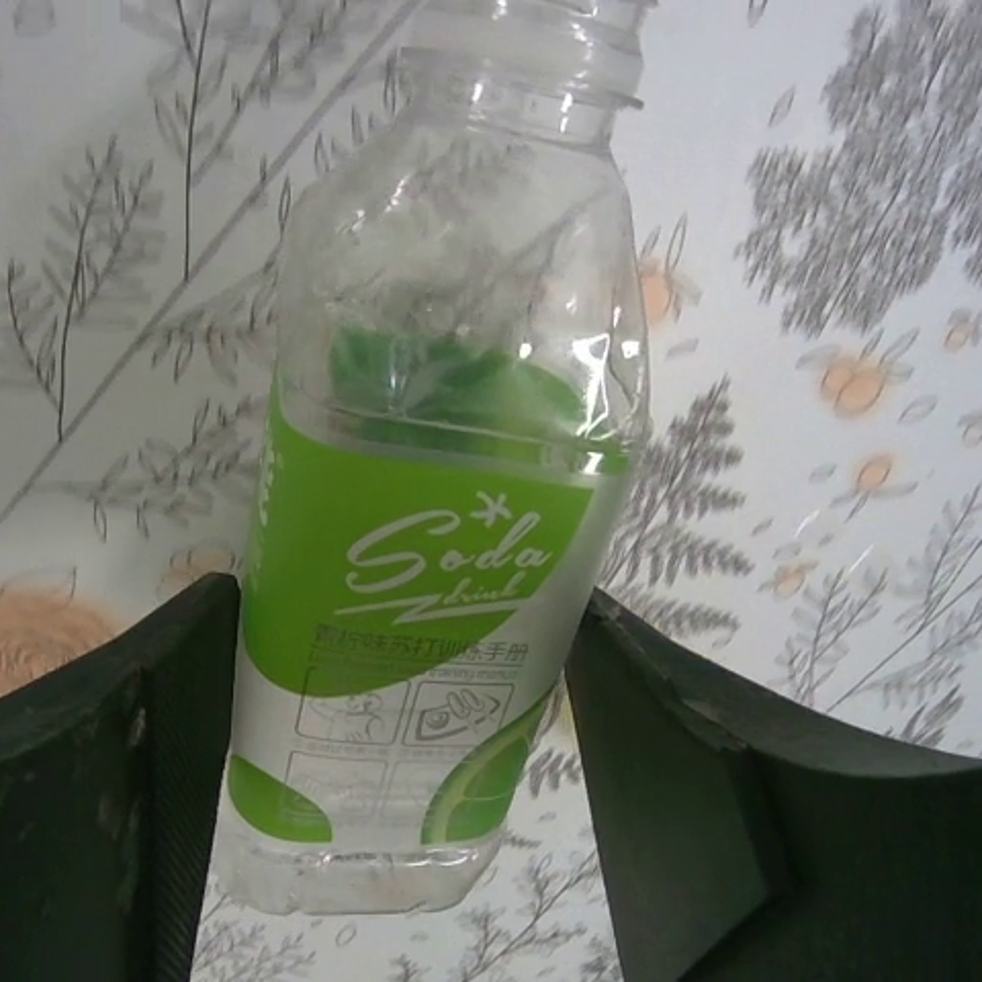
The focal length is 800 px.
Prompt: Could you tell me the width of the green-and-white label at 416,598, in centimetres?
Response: 5.0 centimetres.

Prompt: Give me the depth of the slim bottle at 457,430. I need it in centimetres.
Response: 10.3 centimetres.

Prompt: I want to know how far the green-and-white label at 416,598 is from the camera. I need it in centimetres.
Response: 11.3 centimetres.

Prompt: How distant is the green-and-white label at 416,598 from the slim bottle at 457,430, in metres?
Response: 0.025 metres.

